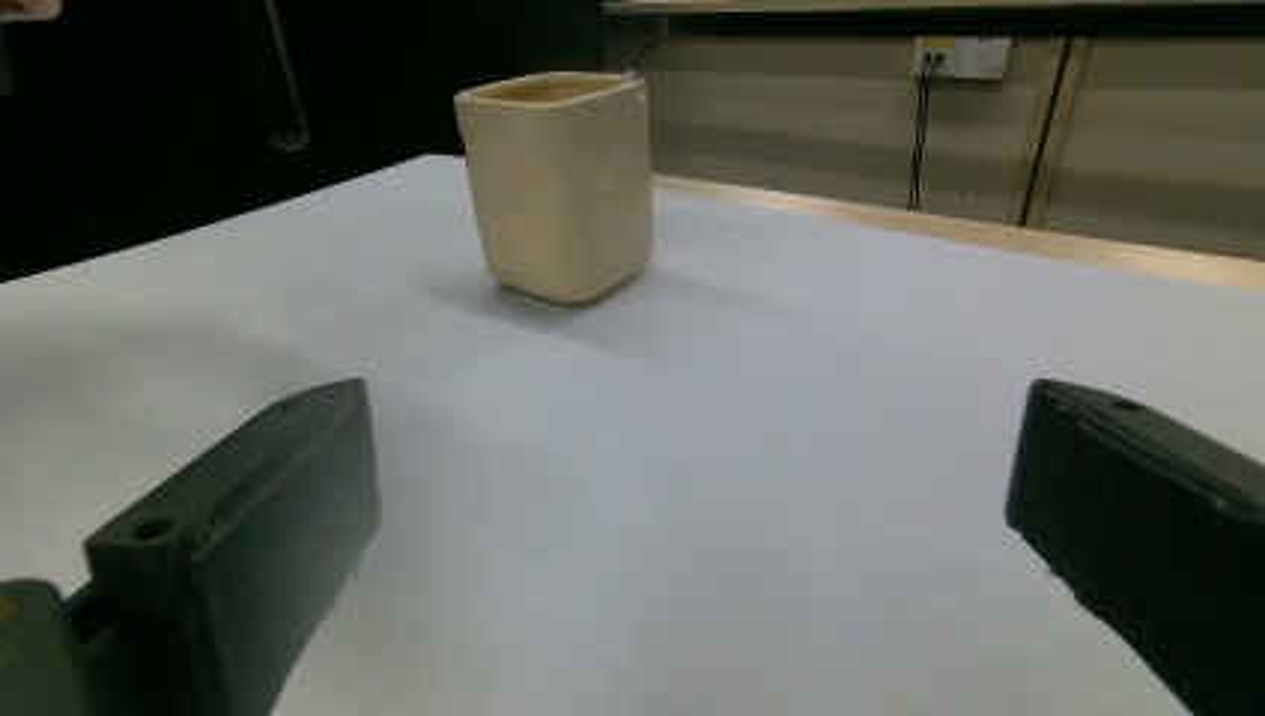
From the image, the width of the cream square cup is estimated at 95 millimetres.
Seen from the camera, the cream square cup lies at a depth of 302 millimetres.
